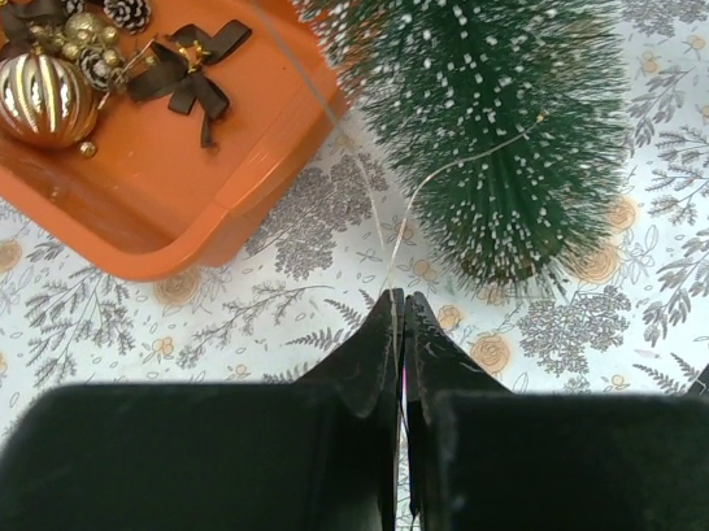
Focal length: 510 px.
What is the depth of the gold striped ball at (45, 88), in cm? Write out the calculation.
Actual span ≈ 7.5 cm
Edge pixels: (45, 53), (45, 147)
Span in pixels = 147 − 53 = 94 px
Distance from the camera = focal length × actual span ÷ span in pixels = 510 × 7.5 ÷ 94 = 40.7 cm
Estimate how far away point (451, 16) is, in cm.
20.7
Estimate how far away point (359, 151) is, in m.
0.43
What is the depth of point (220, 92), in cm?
42.9
